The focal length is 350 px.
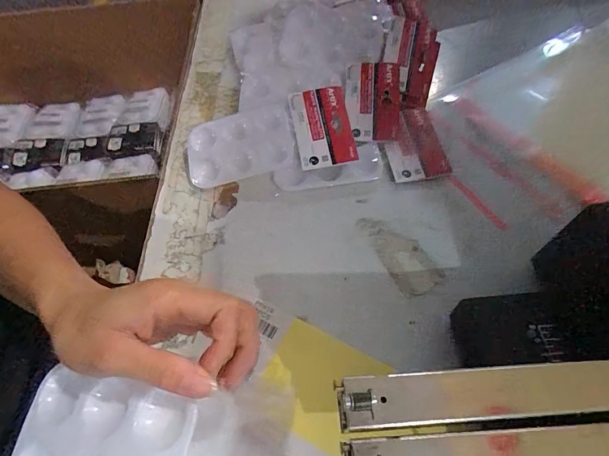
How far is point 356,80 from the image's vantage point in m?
0.439

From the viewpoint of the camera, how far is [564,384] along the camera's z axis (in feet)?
0.624

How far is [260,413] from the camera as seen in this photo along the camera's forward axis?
281mm

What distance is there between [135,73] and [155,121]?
6.28 inches

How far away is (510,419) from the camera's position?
0.594ft

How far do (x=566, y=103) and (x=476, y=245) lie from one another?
0.496 meters

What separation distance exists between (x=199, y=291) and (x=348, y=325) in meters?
0.161

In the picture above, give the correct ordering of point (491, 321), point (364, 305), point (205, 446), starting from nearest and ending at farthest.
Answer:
point (205, 446)
point (491, 321)
point (364, 305)

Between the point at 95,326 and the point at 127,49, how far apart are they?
77.0 cm

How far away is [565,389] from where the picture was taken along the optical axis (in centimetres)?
18.9

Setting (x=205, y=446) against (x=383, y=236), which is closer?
(x=205, y=446)

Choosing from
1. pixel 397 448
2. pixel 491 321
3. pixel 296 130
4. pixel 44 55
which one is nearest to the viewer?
pixel 397 448

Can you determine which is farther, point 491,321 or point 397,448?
point 491,321

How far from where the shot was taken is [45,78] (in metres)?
0.815

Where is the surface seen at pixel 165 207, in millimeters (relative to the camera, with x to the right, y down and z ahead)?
(-157, -23, 401)

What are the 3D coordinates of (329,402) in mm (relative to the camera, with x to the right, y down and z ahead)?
(20, 142, 286)

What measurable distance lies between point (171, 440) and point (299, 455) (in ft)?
0.391

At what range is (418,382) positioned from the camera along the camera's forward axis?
0.188 m

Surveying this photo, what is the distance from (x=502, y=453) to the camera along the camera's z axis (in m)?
0.173

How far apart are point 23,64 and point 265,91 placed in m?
0.727

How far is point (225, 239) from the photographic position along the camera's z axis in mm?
372

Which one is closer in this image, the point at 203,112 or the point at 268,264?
the point at 268,264

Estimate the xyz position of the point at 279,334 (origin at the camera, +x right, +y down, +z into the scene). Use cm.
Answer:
(-2.2, 9.6, 31.7)
